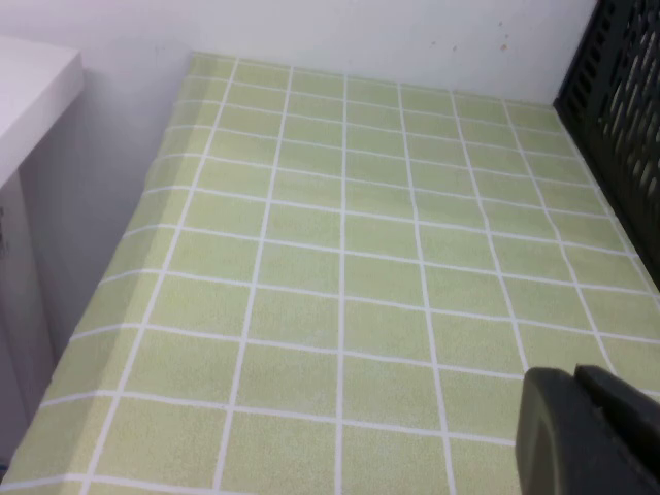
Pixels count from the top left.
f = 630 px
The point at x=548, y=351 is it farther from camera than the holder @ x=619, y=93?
No.
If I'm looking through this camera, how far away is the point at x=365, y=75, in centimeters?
I'd estimate 58.5 cm.
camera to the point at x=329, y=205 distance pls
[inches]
Estimated at 16.3 in.
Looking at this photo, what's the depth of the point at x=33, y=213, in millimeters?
The camera is 676 mm from the point at x=33, y=213.
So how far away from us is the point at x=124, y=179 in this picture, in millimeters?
I'd say 649 mm.
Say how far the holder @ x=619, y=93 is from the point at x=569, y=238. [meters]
My estimate is 0.146 m.
